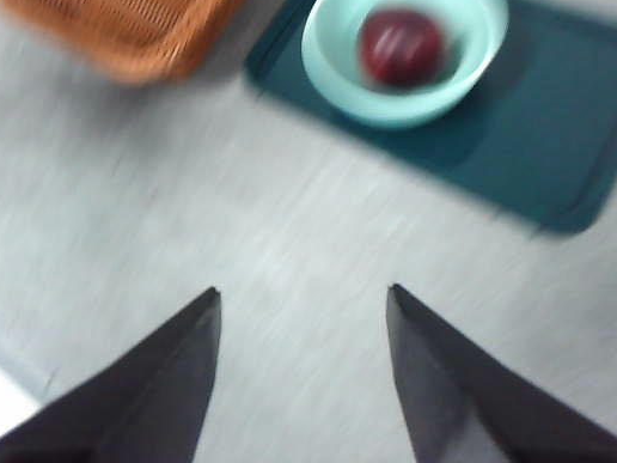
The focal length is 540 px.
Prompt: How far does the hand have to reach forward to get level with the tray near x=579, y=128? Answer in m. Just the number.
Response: 0.228

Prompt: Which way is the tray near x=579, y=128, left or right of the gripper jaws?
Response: right

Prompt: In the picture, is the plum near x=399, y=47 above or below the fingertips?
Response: above

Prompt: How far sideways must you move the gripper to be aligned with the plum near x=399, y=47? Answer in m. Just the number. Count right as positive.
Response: 0.061

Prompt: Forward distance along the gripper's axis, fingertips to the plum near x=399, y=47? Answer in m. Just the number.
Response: 0.240

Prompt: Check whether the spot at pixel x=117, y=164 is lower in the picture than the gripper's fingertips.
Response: no

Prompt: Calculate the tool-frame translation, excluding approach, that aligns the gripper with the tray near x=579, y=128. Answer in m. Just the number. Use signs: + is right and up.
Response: (0.177, -0.026)

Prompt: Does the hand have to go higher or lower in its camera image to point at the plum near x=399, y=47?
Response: up

